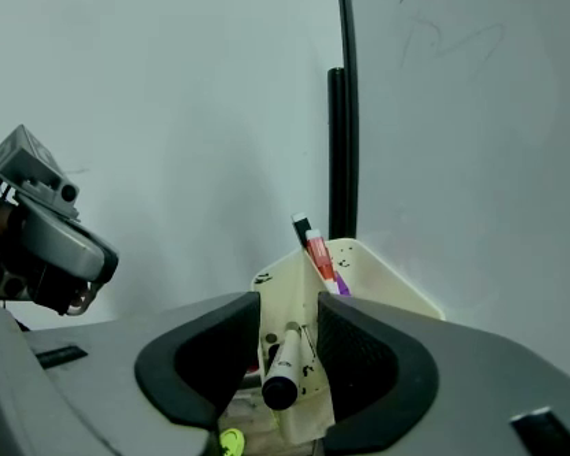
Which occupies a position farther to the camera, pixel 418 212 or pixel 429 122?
pixel 418 212

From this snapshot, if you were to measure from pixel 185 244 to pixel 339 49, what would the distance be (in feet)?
2.680

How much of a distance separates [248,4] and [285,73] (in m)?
0.265

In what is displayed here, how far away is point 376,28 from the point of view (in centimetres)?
10.2

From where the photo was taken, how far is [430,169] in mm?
97

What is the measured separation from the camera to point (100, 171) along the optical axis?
19.74 inches

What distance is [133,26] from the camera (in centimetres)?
36.1

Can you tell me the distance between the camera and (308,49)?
1.633 ft

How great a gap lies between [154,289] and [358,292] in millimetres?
726

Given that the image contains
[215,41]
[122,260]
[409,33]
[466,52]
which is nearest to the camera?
[466,52]

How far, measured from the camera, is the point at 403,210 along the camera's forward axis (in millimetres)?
126

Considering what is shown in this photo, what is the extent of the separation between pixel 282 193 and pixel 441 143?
572 millimetres

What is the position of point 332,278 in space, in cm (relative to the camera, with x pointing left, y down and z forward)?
(-3.8, 4.2, 16.7)

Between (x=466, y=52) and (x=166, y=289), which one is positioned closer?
(x=466, y=52)

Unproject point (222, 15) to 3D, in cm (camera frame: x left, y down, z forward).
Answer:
(19.8, -62.3, 40.9)

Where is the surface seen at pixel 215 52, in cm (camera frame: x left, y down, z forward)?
(21.0, -49.9, 45.3)

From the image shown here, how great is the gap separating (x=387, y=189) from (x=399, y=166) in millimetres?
22

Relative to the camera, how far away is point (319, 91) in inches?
21.79

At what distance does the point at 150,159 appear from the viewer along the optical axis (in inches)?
20.70

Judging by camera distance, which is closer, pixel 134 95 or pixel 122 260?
pixel 134 95

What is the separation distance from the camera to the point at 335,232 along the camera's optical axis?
0.712 ft

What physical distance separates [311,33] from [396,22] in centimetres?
62.4

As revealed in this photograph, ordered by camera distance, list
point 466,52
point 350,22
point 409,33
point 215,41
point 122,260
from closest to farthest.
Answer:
point 466,52 < point 409,33 < point 350,22 < point 215,41 < point 122,260
